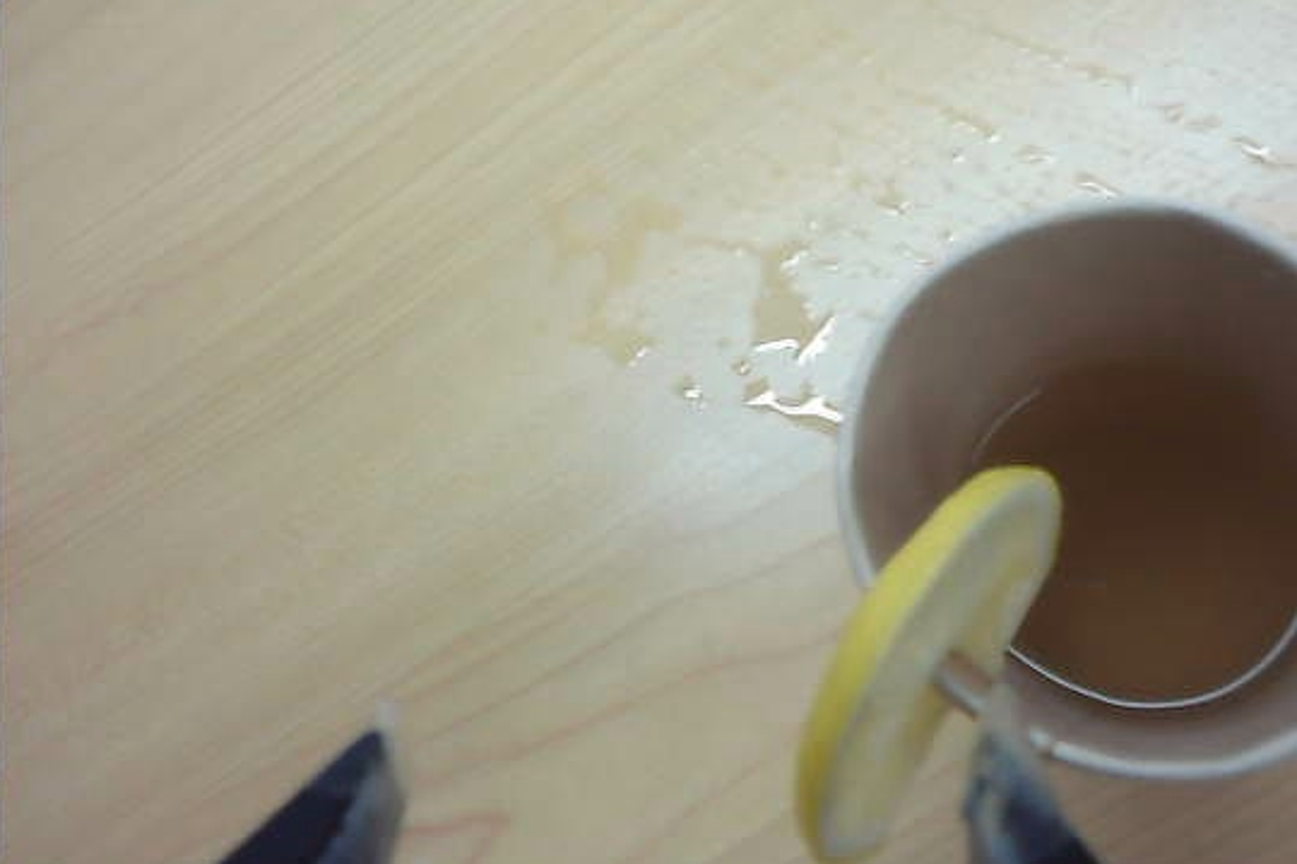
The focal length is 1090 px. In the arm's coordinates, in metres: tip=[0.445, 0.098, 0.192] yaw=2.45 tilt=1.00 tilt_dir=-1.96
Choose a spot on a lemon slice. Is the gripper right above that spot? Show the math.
Lemon slice: at (925, 687)
Where the gripper would land: (804, 793)
Error right in the image ≈ 0.009 m
Error up in the image ≈ 0.013 m
Image right, in the arm's axes = (cos(yaw), sin(yaw)) = (cos(2.45), sin(2.45)) = (-0.770, 0.638)
Image up, in the arm's axes = (-sin(yaw), cos(yaw)) = (-0.638, -0.770)
Move = error right × image right + error up × image up = 0.009 × (-0.770, 0.638) + 0.013 × (-0.638, -0.770) = (-0.015, -0.004) m
New position = tip + move = (0.445, 0.098) + (-0.015, -0.004) = (0.430, 0.094) m
Distance to move = √((-0.015)² + (-0.004)²) = 0.016 m
Lined up (within 0.02 m)? 0.016 < 0.02, so yes
